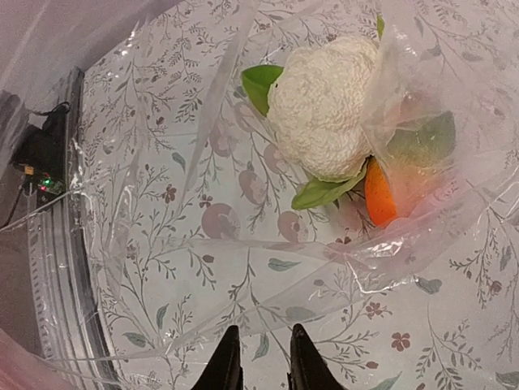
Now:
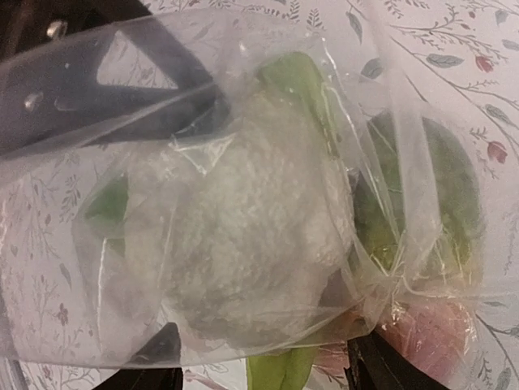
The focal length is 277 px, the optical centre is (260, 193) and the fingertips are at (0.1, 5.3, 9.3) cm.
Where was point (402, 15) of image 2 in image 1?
[449, 24]
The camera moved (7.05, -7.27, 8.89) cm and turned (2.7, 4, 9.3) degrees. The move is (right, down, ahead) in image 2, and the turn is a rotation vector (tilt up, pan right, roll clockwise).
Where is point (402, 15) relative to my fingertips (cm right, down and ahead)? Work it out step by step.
In image 1: (449, 24)
Lens distortion: too large to triangulate
Depth: about 17.3 cm
Right of the camera: about 11.6 cm
Down from the camera: about -14.6 cm
Offset = (right, down, depth) - fingertips = (11.6, -14.6, 17.3) - (0.1, 5.3, 9.3) = (11.5, -19.9, 8.0) cm
Between the fingers? no
